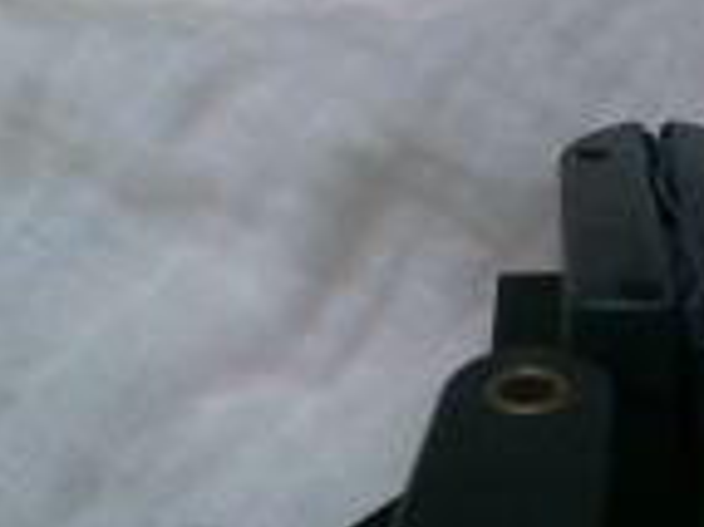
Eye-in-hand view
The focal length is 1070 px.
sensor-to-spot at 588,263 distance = 0.077 meters
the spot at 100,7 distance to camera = 0.116 meters
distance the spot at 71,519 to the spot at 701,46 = 0.070 meters
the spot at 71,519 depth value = 0.097 meters
